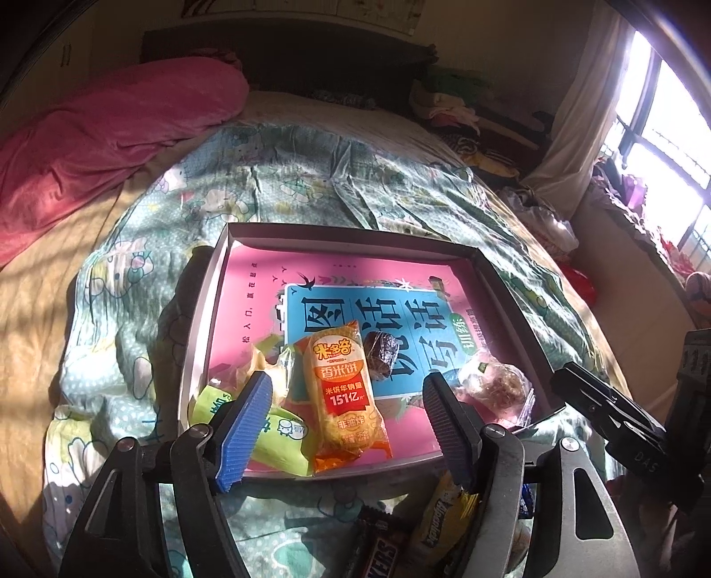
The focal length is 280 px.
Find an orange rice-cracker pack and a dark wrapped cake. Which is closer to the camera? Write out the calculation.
Orange rice-cracker pack: pixel (342, 396), depth: about 16.2 cm
Dark wrapped cake: pixel (380, 356), depth: about 18.8 cm
Depths: 16.2 < 18.8
Closer to the camera: orange rice-cracker pack
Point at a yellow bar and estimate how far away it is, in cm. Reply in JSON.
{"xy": [440, 520], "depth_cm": 11.2}
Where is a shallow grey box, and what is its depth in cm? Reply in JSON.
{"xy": [202, 307], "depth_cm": 18.8}
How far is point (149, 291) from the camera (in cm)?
19.8
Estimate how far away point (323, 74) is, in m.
1.351
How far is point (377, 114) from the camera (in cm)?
126.9
